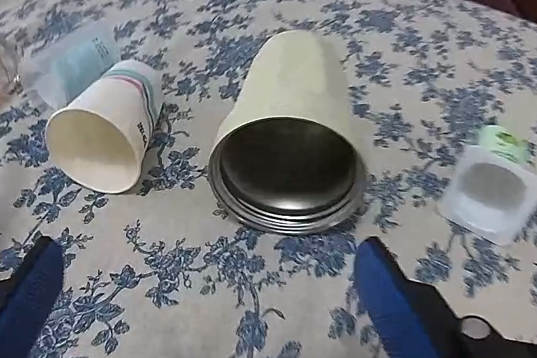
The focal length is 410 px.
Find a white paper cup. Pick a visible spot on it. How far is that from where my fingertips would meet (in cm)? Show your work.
Where the fingertips would meet: at (212, 246), depth ≈ 12.9 cm
White paper cup: at (98, 137), depth ≈ 26.4 cm
Ahead = object depth - fingertip depth = 26.4 - 12.9 = 13.5 cm
Right of the fingertips ≈ -7.4 cm
Down from the fingertips ≈ -3.4 cm
Straight-line distance = √(ahead² + right² + down²) = √(13.5² + (-7.4)² + (-3.4)²) = 15.8 cm
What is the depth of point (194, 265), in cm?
24.0
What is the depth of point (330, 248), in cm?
24.2
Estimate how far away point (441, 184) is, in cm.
27.0
